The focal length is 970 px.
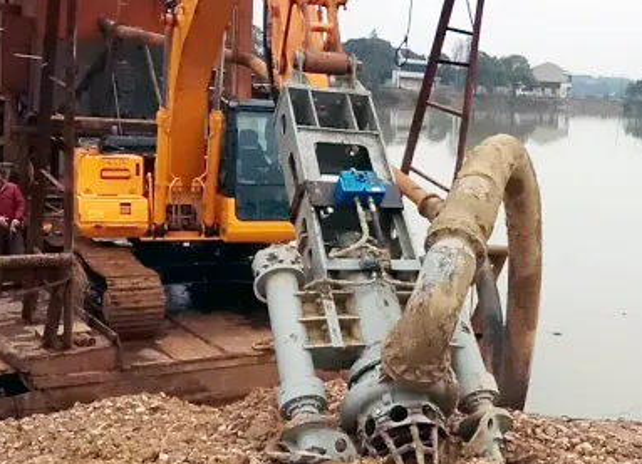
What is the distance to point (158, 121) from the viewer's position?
318 inches

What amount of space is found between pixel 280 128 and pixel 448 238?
140 cm

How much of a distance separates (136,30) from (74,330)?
13.5 ft

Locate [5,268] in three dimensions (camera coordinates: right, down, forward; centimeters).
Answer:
(-214, 25, 659)

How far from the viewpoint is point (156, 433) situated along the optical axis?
5145 millimetres

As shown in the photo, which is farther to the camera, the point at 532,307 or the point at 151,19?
the point at 151,19

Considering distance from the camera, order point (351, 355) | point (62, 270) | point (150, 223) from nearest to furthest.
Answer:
1. point (351, 355)
2. point (62, 270)
3. point (150, 223)

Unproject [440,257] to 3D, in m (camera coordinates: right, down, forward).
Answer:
(0.54, 0.11, 4.39)

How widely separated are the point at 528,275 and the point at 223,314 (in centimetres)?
348

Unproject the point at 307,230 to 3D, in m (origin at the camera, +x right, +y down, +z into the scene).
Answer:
(-0.07, -0.01, 5.00)

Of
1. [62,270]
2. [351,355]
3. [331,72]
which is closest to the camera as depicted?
[351,355]

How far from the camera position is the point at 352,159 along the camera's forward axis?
5373 mm

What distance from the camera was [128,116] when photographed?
11265 millimetres

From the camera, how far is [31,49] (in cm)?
1096

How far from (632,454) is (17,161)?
789 cm

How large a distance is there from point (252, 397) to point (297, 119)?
1.77 m

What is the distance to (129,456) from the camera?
186 inches

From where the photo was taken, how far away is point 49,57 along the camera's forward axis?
23.9ft

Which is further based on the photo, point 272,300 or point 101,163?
point 101,163

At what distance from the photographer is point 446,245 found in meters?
4.44

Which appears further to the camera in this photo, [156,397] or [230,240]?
[230,240]

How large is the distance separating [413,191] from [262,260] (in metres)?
1.99

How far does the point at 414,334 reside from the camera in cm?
415
